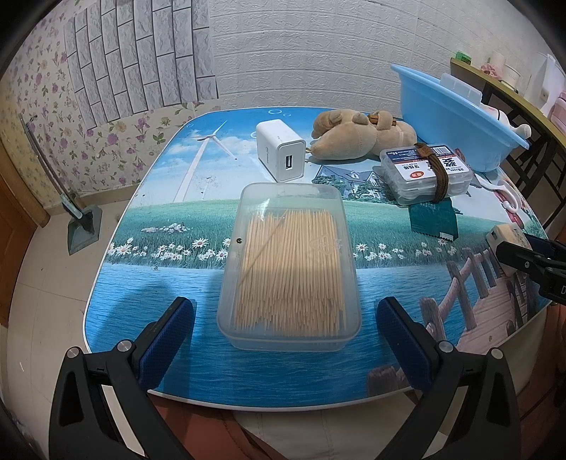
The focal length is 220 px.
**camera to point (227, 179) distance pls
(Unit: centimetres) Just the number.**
17.8

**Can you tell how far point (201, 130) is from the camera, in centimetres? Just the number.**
24.8

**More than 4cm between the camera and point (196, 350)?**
Yes

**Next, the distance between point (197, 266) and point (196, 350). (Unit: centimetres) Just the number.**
5.2

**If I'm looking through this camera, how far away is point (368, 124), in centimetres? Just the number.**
16.7

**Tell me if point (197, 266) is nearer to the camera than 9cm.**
No

